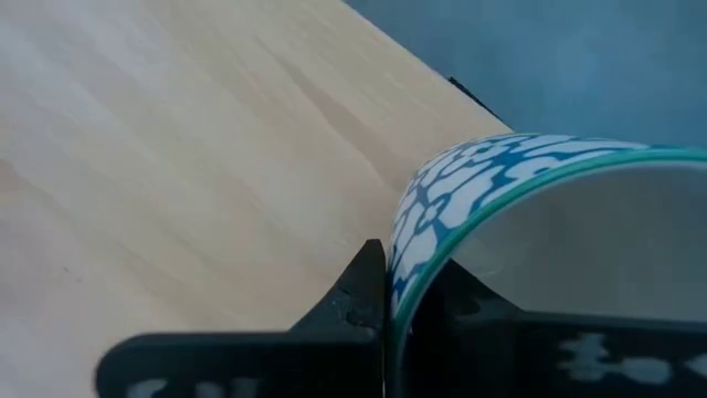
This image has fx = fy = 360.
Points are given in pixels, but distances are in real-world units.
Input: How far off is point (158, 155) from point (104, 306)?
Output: approximately 8.9 cm
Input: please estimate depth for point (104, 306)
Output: approximately 19.7 cm
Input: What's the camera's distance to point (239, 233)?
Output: approximately 19.4 cm
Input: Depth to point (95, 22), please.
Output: approximately 21.0 cm
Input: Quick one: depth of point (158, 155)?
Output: approximately 20.1 cm
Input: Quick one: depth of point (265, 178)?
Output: approximately 19.6 cm
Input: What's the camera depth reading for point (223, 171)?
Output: approximately 19.8 cm
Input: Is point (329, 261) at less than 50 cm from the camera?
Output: yes
